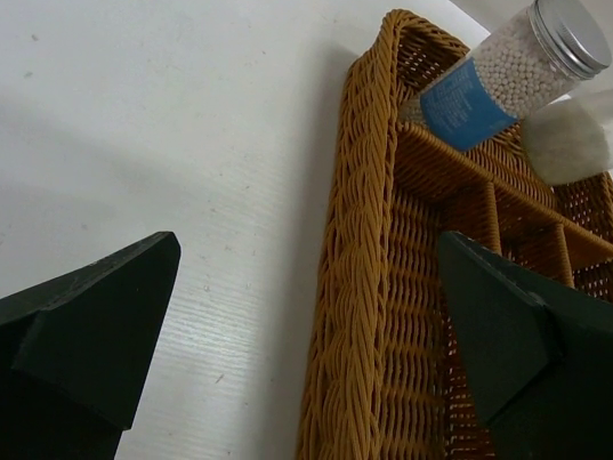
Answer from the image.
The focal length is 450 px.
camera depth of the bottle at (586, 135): 0.304 m.
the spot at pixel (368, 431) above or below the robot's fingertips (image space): Below.
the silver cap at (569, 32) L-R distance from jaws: 0.143 m to the right.
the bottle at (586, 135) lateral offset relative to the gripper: 0.188 m to the right.
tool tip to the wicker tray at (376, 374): 0.090 m.
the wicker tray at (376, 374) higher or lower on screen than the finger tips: Lower.
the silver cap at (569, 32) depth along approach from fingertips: 0.142 m.
